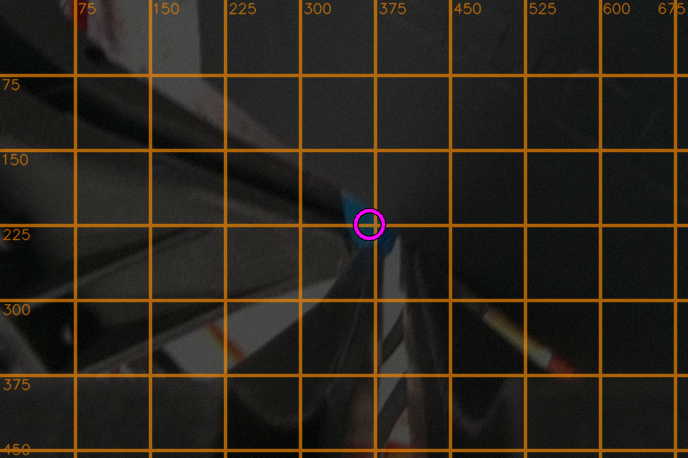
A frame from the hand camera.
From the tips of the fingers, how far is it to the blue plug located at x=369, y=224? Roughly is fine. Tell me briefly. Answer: My estimate: 0.01 metres.
